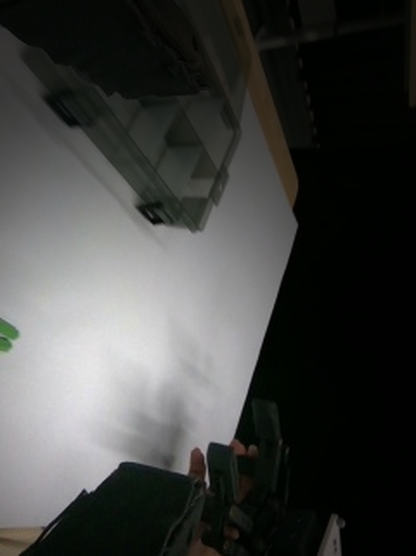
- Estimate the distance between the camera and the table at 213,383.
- about 50.8 centimetres
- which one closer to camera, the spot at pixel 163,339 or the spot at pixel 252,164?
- the spot at pixel 163,339
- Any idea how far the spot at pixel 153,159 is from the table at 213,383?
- about 30.4 centimetres
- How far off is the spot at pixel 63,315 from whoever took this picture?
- about 28.4 centimetres
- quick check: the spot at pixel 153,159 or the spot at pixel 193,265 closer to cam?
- the spot at pixel 153,159
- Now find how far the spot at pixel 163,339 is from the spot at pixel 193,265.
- about 8.8 centimetres
